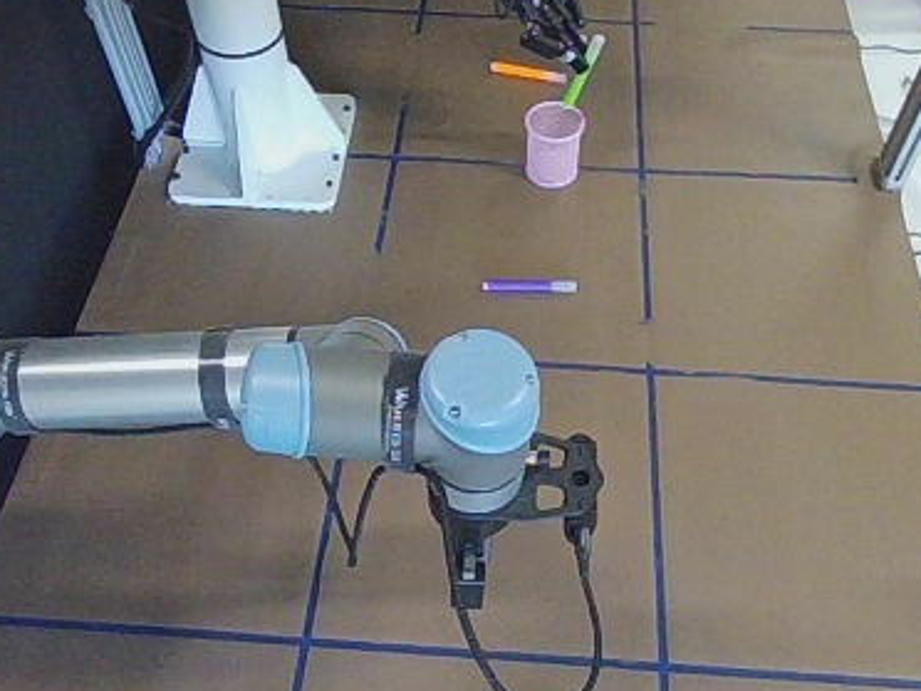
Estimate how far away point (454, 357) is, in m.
0.575
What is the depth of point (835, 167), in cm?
147.0
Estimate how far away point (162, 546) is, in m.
1.090
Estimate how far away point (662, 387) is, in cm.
122.2
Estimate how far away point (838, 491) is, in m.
1.131
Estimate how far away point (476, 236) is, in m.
1.384
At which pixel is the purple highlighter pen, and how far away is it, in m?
(488, 286), 1.320 m
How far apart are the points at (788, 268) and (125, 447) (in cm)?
95.8
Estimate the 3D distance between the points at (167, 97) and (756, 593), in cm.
111.3
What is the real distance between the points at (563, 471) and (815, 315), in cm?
73.5
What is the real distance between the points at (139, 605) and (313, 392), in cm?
59.8
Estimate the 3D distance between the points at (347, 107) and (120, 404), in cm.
95.9
